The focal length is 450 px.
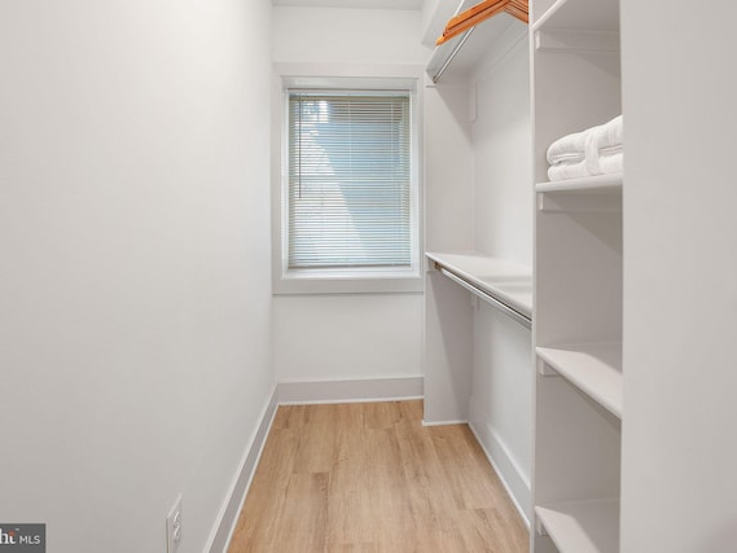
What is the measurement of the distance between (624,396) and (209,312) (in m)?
1.22

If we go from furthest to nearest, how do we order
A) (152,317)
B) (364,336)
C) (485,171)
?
(364,336) → (485,171) → (152,317)

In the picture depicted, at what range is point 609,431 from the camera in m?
1.12

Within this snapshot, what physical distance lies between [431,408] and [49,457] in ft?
7.03

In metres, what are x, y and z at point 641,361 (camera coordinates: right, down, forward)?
(0.36, 0.11, 0.58)

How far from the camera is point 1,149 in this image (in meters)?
0.59

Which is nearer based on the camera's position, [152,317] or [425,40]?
[152,317]

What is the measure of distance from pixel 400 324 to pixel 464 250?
683 mm

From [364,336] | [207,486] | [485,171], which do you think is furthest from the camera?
[364,336]

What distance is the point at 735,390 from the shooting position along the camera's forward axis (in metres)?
0.42

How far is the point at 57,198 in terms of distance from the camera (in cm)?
70

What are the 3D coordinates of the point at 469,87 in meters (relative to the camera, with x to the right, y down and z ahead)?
(0.56, -1.05, 2.49)

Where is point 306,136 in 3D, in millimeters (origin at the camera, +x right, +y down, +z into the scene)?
(-413, -929, 2984)

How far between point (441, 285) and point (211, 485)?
155cm

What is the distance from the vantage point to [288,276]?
2.93 meters

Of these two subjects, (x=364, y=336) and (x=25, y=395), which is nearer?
(x=25, y=395)

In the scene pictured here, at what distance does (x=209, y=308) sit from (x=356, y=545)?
985mm

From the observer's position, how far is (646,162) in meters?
0.56

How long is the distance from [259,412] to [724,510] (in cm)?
216

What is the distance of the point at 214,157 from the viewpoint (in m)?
1.53

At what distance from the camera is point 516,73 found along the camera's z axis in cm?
187

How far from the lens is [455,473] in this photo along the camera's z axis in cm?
206

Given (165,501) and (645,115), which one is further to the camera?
(165,501)
